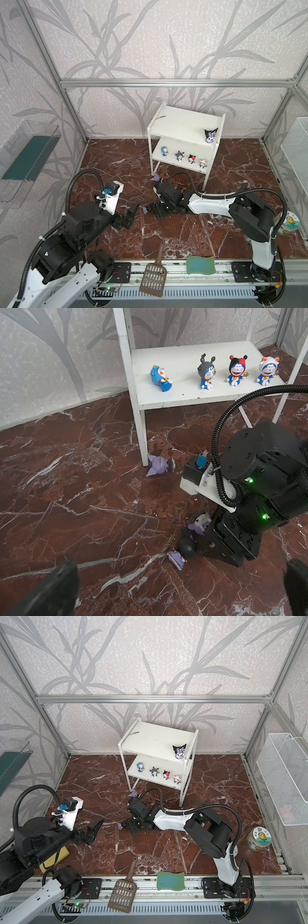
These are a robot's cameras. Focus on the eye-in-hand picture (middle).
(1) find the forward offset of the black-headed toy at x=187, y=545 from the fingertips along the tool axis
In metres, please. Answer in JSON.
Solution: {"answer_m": 0.187}
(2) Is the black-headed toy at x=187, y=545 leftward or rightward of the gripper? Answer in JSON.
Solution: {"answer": "right"}
